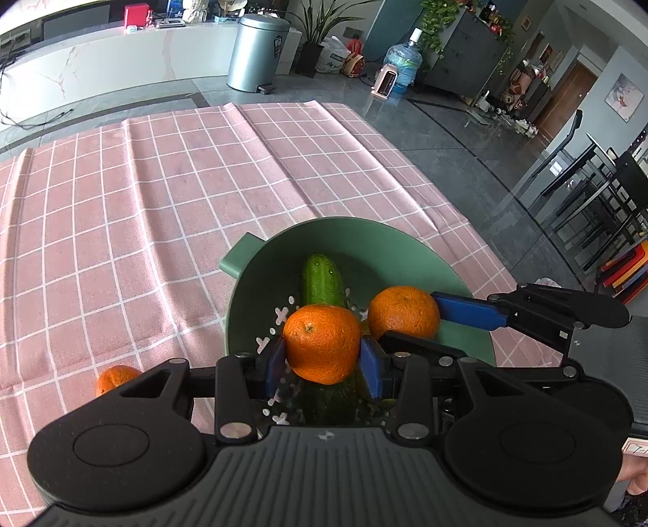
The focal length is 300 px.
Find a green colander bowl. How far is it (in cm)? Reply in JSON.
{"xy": [365, 235], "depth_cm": 24.5}
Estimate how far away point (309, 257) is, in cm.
23.2
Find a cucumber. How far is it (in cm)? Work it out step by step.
Location: (322, 277)
Endpoints: (301, 280), (342, 280)
Size in pixels = 342 - 301 = 41 px
Real size: about 2.9 cm
Distance = focal length * real size / size in pixels = 300 * 2.9 / 41 = 21.2 cm
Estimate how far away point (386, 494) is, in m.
0.042
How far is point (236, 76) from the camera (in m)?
1.251
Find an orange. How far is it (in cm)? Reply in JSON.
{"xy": [322, 343], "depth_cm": 14.3}
